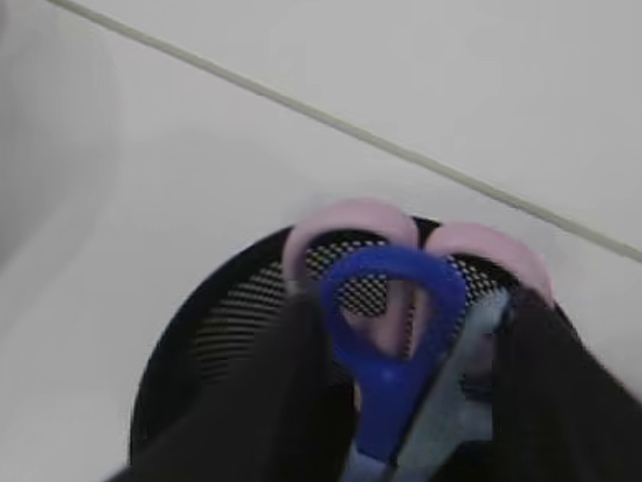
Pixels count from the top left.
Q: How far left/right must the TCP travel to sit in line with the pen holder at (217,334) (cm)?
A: Left 4 cm.
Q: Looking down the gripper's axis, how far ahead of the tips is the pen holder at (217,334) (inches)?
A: 1 in.
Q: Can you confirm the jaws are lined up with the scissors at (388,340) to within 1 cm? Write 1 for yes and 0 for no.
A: 0
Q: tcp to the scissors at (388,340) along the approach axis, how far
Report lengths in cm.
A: 2 cm.
